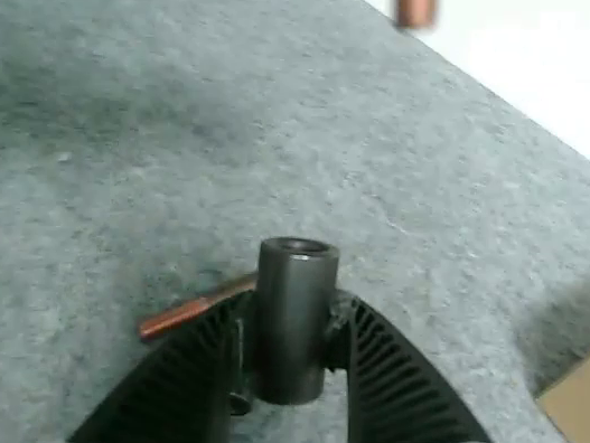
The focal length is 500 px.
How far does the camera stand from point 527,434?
0.228m

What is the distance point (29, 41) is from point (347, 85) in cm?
23.2

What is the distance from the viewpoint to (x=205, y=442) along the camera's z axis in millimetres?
82

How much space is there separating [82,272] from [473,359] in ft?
0.619

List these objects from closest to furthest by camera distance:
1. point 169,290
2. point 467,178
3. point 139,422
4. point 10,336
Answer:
point 139,422 < point 10,336 < point 169,290 < point 467,178

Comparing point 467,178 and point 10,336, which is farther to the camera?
point 467,178

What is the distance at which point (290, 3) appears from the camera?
0.507 metres

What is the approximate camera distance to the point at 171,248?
250 millimetres

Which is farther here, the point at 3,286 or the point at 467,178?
the point at 467,178

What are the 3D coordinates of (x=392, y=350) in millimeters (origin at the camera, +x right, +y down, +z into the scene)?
(20, 27, 104)

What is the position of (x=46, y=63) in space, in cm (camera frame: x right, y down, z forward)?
(-15.9, -10.1, 33.0)

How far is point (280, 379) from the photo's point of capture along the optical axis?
116 mm

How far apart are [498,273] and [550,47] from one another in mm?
253

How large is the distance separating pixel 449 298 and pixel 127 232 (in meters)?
0.172

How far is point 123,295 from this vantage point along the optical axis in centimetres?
22.6

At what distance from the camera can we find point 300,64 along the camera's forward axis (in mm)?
422

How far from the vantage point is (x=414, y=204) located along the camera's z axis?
32.7 cm

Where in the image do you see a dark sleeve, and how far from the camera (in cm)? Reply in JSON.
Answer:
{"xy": [297, 288], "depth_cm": 11.2}
